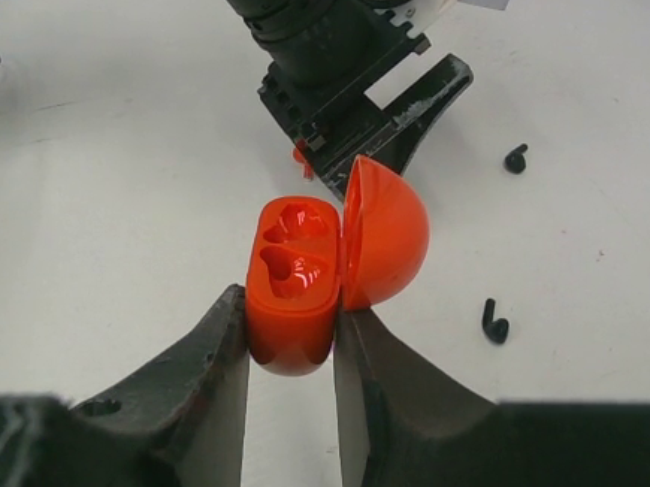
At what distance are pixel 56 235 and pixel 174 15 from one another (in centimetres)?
28.2

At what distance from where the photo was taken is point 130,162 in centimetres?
44.3

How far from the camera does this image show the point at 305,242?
135 mm

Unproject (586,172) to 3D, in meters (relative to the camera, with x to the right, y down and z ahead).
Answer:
(0.200, -0.055, 0.451)

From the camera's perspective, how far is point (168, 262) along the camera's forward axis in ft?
1.275

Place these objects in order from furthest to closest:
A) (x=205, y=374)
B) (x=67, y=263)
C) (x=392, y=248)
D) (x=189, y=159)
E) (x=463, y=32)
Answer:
(x=463, y=32) > (x=189, y=159) > (x=67, y=263) > (x=392, y=248) > (x=205, y=374)

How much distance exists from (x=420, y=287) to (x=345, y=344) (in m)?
0.276

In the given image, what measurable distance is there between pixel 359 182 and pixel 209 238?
0.285 m

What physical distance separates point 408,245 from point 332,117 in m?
0.215

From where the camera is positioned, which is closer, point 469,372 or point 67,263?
point 469,372

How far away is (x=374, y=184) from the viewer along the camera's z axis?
128 millimetres

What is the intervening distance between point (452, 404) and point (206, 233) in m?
0.342

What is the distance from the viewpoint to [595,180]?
0.446 metres

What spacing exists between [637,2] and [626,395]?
45.1 cm

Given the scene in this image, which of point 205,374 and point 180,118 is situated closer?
point 205,374

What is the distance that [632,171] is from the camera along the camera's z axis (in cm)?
45.4

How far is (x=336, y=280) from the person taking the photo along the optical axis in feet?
0.415

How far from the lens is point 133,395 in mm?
80

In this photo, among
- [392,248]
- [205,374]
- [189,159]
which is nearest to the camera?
[205,374]

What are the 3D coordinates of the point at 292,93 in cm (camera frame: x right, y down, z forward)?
(-1.9, -8.8, 33.6)

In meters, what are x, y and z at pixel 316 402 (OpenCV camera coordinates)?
(-0.006, 0.090, 0.333)

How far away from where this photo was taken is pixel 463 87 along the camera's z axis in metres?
0.317

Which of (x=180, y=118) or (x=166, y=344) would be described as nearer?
(x=166, y=344)
